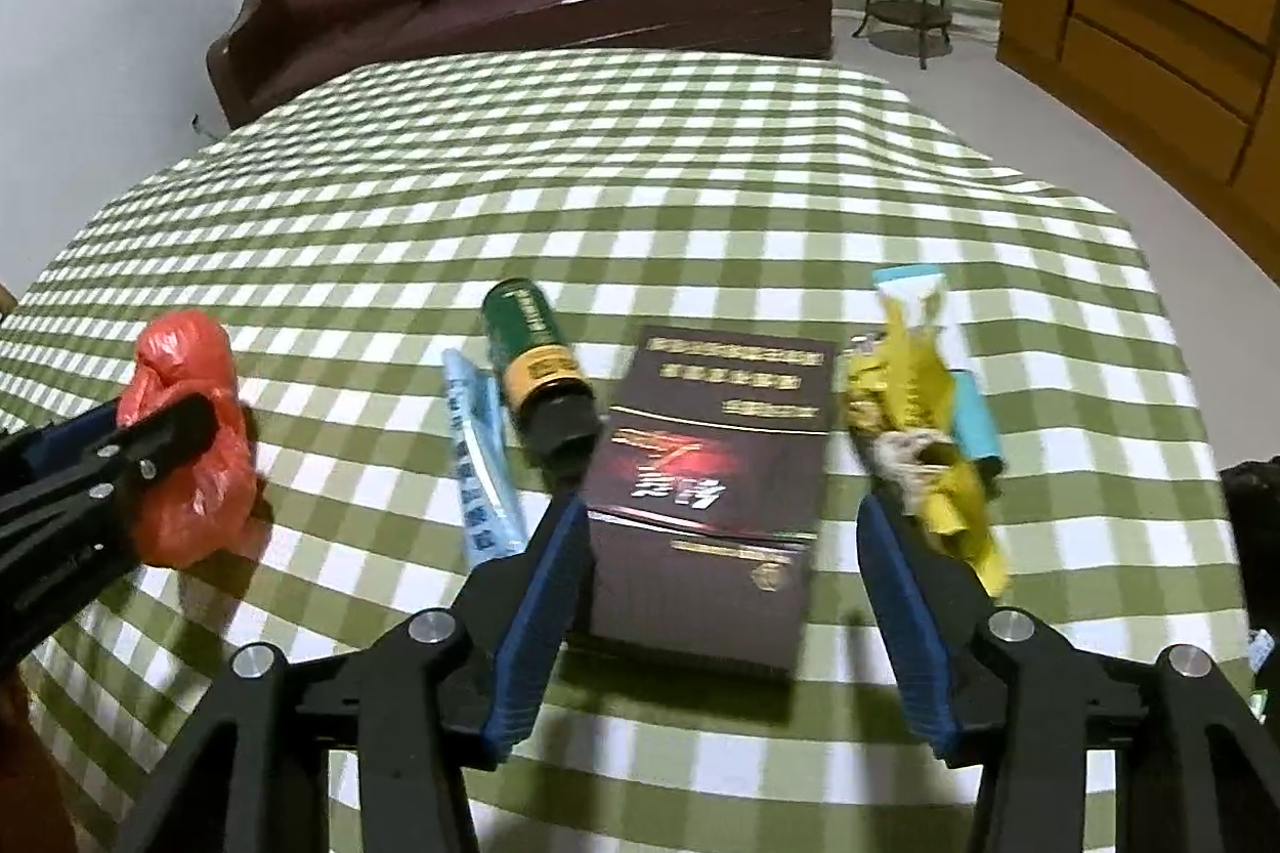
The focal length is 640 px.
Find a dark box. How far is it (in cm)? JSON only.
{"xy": [710, 498], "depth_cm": 13.9}
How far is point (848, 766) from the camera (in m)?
0.113
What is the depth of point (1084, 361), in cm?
17.9
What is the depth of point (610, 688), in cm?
12.9
